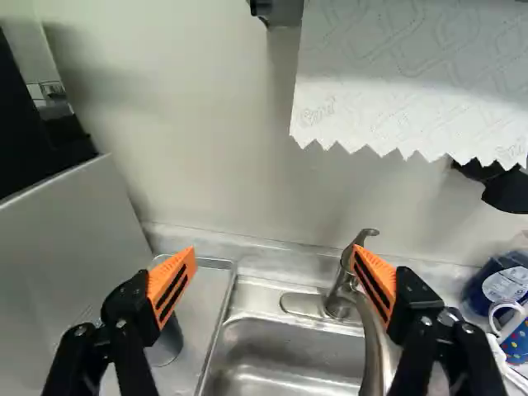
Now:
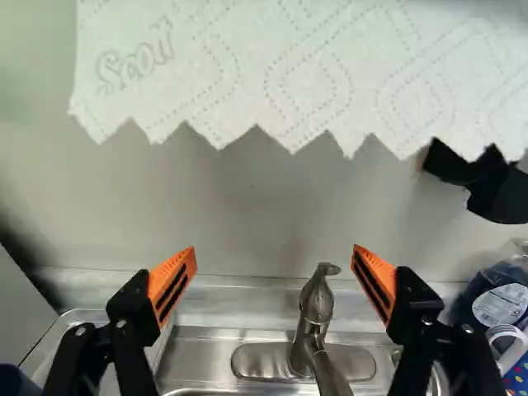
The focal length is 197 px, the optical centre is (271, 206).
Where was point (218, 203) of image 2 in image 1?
[281, 182]
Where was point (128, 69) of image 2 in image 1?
[313, 117]
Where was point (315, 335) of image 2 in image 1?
[350, 283]
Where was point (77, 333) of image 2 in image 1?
on the gripper
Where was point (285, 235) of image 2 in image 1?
[329, 211]
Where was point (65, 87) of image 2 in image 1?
[188, 91]
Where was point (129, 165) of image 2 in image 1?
[222, 149]
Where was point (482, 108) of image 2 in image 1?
[472, 140]
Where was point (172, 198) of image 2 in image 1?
[248, 176]
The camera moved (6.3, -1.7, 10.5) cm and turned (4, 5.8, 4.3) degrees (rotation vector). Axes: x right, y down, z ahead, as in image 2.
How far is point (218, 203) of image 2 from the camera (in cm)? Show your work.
In image 1: (281, 182)
Lens distortion: small
Corrected for the turn = (281, 182) rotated by (-4, -5.8, -4.3) degrees = (260, 196)
Shift in x = 260 - 218 = 42 px
Pixels from centre = 260 - 271 = -11 px
Depth = (focal length · move right - pixels from centre · move ahead) / shift = (197 · 6.3 - (-11) · 10.5) / 42 = (1241.1 - (-115.5)) / 42 = 1356.6 / 42 = 32.3 cm
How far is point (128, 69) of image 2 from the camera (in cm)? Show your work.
In image 1: (313, 117)
Lens distortion: small
Corrected for the turn = (313, 117) rotated by (-4, -5.8, -4.3) degrees = (286, 132)
Shift in x = 286 - 128 = 158 px
Pixels from centre = 286 - 271 = 15 px
Depth = (focal length · move right - pixels from centre · move ahead) / shift = (197 · 6.3 - 15 · 10.5) / 158 = (1241.1 - 157.5) / 158 = 1083.6 / 158 = 6.9 cm
